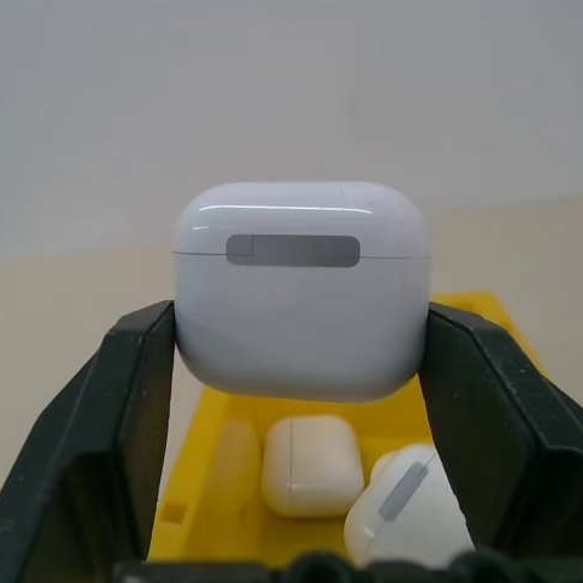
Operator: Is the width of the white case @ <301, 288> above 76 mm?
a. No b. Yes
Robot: a. No
